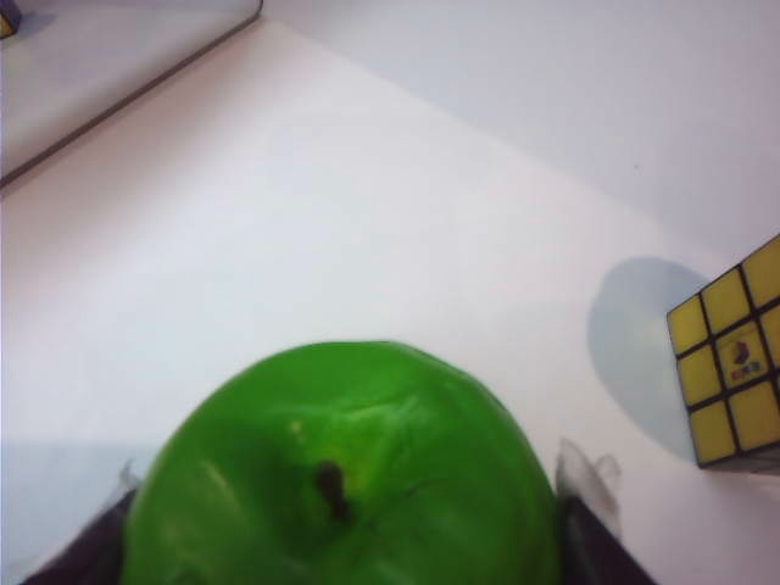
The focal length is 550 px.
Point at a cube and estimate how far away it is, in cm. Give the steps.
Pixel: (724, 329)
Endpoints: (723, 273), (723, 469)
Size in the image = 469 - 273 = 196 px
Actual size ≈ 6.0 cm
Depth = focal length · actual size / size in the image = 550 · 6.0 / 196 = 16.8 cm
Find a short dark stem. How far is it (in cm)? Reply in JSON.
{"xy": [329, 480], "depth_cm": 8.9}
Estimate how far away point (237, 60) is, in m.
0.210
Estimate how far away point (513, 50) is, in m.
0.249
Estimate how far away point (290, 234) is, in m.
0.181
